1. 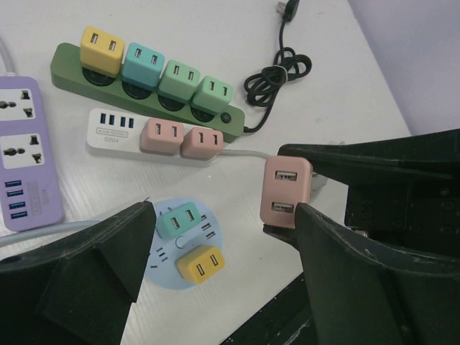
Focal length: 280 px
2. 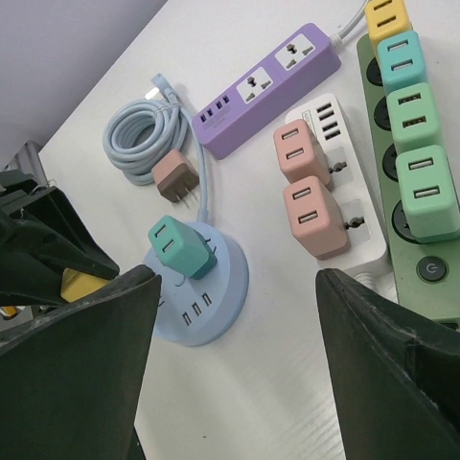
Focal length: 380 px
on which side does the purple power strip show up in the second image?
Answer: right
